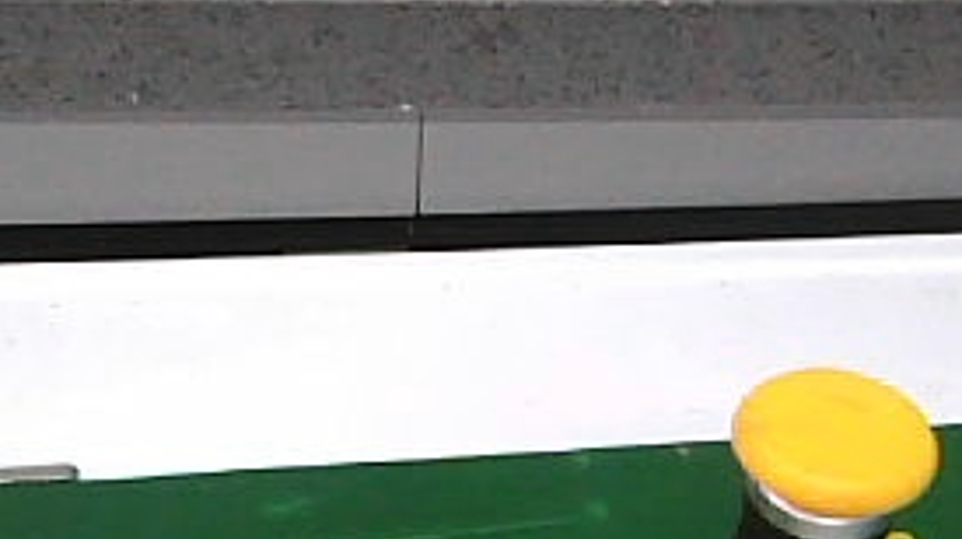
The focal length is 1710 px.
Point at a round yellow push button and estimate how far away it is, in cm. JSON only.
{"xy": [827, 439], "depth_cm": 32.3}
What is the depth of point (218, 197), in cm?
57.2
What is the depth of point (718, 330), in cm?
57.0
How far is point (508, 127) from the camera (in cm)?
57.1
